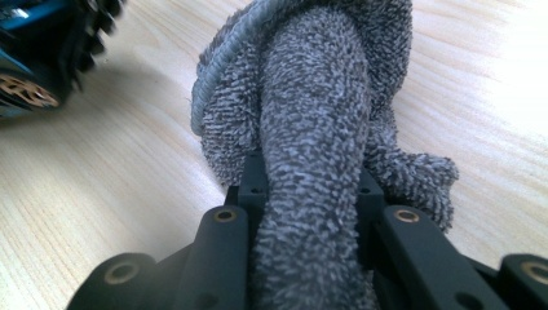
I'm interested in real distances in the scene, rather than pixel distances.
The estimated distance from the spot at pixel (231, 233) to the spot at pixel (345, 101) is 5 centimetres.
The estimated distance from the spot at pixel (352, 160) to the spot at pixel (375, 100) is 4 centimetres.
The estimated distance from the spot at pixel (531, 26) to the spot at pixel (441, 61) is 6 centimetres.
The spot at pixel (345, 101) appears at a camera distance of 8 centimetres.
